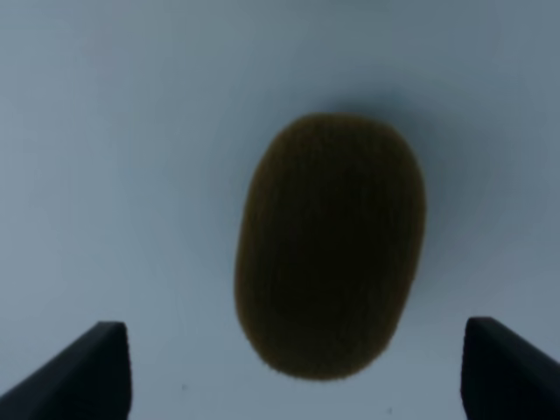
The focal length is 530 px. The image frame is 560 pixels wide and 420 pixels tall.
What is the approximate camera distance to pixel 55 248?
0.664 feet

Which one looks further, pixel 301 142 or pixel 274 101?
pixel 274 101

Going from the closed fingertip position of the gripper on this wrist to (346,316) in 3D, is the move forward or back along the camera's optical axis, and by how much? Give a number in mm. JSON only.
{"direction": "forward", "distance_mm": 37}

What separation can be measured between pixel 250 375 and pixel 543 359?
0.446 ft

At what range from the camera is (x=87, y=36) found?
0.182 meters

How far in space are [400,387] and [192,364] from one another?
8.2 cm

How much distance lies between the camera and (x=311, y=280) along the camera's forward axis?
15.5cm

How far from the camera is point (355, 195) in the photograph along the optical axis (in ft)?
0.494

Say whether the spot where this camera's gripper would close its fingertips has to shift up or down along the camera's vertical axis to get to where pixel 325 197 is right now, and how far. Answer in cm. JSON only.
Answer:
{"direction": "up", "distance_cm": 3.4}

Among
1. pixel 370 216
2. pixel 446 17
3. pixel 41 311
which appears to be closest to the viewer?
pixel 370 216

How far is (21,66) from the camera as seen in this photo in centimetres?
18.5

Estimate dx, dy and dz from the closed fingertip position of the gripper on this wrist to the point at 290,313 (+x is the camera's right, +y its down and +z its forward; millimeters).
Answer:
(0, 1, 38)

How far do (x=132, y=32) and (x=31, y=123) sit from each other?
49 mm

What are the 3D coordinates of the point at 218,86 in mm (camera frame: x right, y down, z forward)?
(-22, -43, 183)

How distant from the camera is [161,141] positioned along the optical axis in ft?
0.620

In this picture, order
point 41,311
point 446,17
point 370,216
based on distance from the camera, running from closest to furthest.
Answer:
point 370,216
point 446,17
point 41,311

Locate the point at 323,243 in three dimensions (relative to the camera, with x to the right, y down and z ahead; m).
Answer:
(0.012, 0.009, 0.152)

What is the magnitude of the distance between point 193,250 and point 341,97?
3.05 inches

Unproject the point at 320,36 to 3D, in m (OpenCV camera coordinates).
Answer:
(0.013, -0.058, 0.177)

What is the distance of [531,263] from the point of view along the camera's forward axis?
0.192 m

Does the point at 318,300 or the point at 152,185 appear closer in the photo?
the point at 318,300

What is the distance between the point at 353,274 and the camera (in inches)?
6.05

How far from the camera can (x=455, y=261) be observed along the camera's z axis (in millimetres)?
194

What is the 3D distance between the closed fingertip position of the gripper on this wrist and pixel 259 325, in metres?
0.043

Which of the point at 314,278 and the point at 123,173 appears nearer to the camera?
the point at 314,278

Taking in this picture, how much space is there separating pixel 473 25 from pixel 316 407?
15.2 centimetres

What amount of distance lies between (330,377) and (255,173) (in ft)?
0.228
